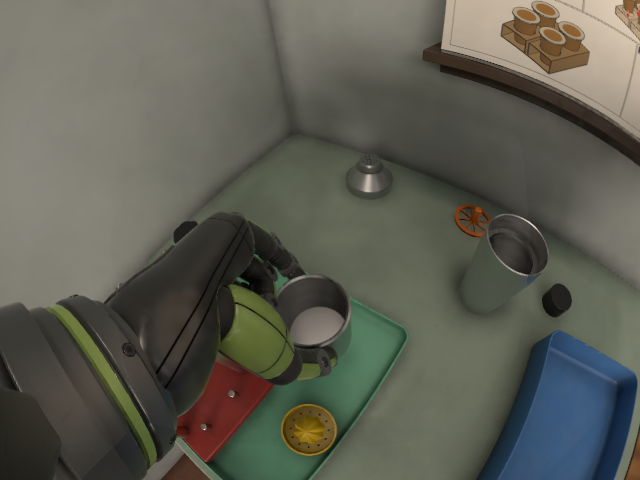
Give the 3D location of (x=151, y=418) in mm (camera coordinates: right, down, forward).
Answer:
(-42, 44, 46)

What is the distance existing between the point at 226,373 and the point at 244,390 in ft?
0.103

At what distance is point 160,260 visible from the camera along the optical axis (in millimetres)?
90

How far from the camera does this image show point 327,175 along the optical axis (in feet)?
1.640

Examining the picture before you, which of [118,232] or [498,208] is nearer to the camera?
[118,232]

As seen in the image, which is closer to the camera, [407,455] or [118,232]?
[407,455]

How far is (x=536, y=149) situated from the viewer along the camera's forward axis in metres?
0.296

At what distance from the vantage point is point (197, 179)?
455 millimetres

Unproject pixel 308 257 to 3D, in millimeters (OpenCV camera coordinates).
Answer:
(-17, 26, 391)

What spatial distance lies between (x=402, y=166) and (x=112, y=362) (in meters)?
0.529

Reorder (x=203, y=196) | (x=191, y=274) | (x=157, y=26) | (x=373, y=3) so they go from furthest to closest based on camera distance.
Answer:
(x=203, y=196), (x=373, y=3), (x=157, y=26), (x=191, y=274)

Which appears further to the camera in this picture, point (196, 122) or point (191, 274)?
point (196, 122)

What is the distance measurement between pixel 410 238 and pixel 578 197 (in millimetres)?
312

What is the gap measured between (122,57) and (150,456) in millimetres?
430

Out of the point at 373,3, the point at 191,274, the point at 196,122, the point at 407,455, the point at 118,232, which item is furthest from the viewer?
the point at 196,122

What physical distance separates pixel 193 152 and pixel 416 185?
0.409m

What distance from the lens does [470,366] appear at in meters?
0.266

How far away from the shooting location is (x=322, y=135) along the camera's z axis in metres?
0.574

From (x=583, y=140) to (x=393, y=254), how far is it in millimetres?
352

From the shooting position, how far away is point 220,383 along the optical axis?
0.884ft

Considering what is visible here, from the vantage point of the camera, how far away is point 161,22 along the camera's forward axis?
0.247 metres

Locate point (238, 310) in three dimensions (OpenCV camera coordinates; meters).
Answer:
(-0.030, 0.026, 0.092)

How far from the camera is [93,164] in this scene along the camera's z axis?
274 millimetres
